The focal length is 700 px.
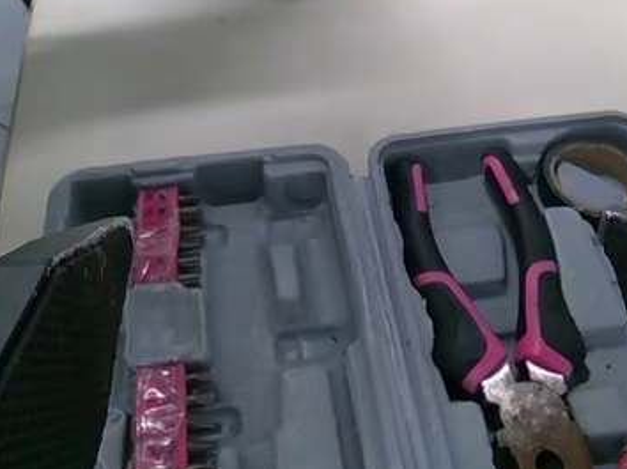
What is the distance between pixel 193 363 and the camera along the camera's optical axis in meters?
0.234

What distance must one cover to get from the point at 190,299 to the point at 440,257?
0.092 meters

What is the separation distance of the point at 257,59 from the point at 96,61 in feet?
0.275

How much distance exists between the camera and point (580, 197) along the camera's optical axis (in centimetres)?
27.9

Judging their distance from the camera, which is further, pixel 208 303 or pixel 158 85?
pixel 158 85

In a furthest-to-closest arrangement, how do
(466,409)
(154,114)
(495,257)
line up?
(154,114) > (495,257) > (466,409)

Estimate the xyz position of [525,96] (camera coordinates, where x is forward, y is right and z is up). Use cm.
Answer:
(32.4, 10.0, 6.5)

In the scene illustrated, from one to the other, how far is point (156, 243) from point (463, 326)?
11.4 centimetres

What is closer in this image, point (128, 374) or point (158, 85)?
point (128, 374)

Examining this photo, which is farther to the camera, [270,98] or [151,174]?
[270,98]

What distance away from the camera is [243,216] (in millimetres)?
281

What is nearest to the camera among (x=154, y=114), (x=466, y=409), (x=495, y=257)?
(x=466, y=409)

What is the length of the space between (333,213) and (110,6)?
0.652 ft

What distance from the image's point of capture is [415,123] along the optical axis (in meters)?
0.316

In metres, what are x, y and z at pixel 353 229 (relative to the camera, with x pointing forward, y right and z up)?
(0.264, 0.015, 0.002)

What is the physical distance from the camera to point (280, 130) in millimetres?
317

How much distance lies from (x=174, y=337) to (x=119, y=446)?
38 millimetres

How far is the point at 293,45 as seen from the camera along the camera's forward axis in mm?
351

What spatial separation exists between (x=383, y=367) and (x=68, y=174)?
0.146 m

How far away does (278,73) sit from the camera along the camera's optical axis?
33.9 cm

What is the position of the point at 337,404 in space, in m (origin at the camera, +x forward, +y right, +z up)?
(0.233, 0.008, -0.055)

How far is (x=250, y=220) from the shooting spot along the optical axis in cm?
28.0

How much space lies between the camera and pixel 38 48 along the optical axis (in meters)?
0.360
